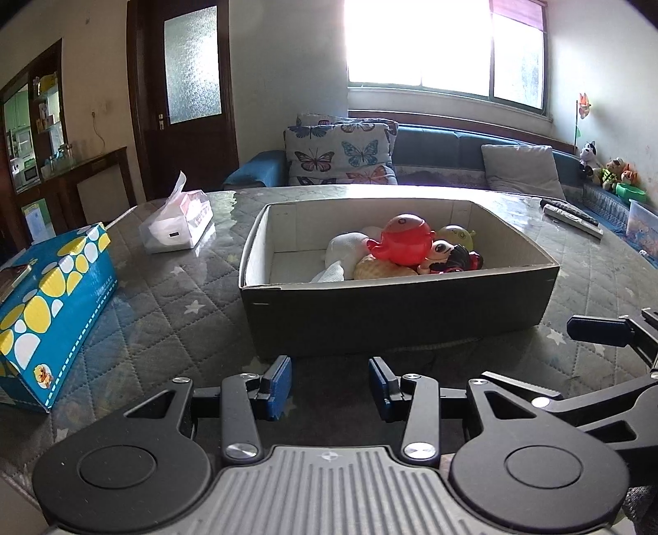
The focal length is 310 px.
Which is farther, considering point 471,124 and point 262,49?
point 471,124

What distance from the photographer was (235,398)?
0.282ft

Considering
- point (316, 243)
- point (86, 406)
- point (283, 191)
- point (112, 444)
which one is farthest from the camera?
point (283, 191)

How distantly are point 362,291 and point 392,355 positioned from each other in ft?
0.239

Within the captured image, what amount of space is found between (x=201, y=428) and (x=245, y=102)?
2140 mm

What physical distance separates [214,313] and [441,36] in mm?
3051

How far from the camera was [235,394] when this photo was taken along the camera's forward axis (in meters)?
0.089

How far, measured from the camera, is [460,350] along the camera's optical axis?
24.8 centimetres

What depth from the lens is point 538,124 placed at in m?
2.168

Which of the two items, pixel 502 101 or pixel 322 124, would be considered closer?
pixel 322 124

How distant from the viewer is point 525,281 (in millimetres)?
226

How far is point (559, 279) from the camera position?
338mm

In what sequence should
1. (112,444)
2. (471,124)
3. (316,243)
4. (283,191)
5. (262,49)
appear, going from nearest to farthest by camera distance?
(112,444)
(316,243)
(283,191)
(262,49)
(471,124)

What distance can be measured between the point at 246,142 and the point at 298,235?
188.5 centimetres

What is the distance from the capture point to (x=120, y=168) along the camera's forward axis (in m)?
1.890

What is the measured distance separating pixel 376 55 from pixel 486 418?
115.78 inches

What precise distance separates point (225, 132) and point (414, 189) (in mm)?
1952

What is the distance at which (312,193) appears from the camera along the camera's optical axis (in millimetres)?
624

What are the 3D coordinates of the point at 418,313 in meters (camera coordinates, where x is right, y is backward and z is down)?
(0.067, -0.230, 0.020)

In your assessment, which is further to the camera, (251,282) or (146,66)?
(146,66)

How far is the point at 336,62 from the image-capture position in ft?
5.342

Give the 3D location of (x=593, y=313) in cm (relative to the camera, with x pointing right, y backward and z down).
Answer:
(32.5, -27.6, 3.2)

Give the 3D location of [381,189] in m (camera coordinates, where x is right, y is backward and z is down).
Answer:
(0.106, -0.631, -0.211)
